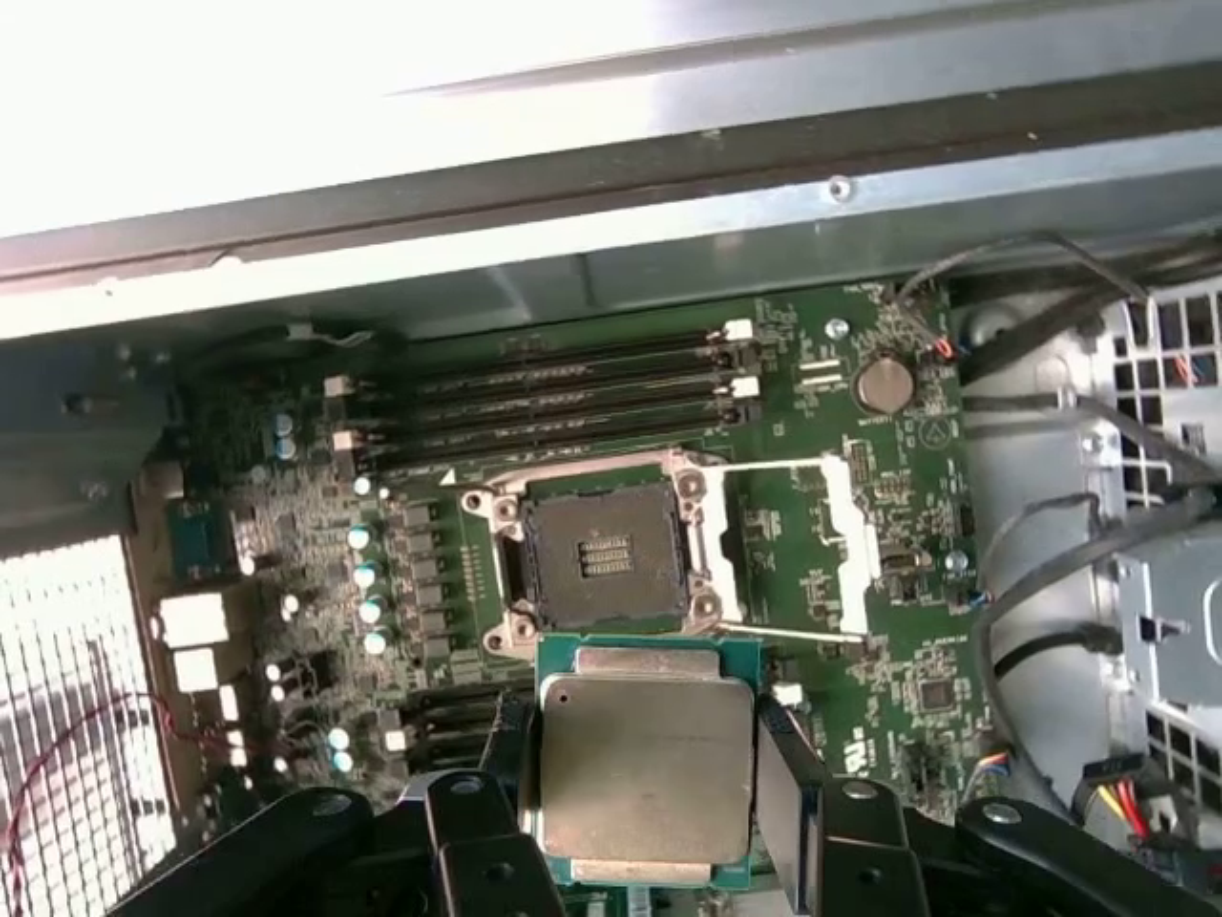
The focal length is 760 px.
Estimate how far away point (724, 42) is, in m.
0.31
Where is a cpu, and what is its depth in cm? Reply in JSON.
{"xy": [644, 767], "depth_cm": 14.9}
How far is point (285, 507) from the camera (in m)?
0.30
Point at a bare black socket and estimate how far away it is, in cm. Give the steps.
Pixel: (602, 554)
Edges: (528, 563), (682, 550)
Size in pixels = √((682 − 528)² + (563 − 550)²) = 155 px
Physical size ≈ 5.9 cm
Distance = focal length × physical size ÷ size in pixels = 760 × 5.9 ÷ 155 = 28.9 cm
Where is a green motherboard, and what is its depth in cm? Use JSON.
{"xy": [384, 575], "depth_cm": 29.7}
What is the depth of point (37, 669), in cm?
30.9
